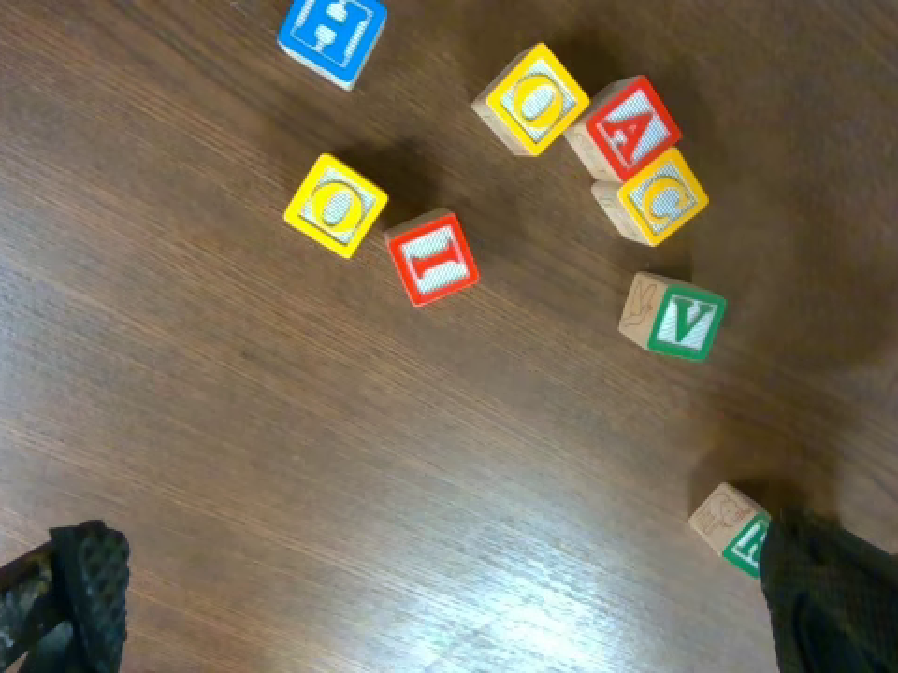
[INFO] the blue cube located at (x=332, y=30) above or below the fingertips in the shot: above
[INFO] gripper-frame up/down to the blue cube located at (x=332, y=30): up by 3.0 in
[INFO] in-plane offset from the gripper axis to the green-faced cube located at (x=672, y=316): right by 4.2 in, down by 1.4 in
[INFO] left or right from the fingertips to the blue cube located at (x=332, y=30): left
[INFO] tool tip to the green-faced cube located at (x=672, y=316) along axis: 6.7 in
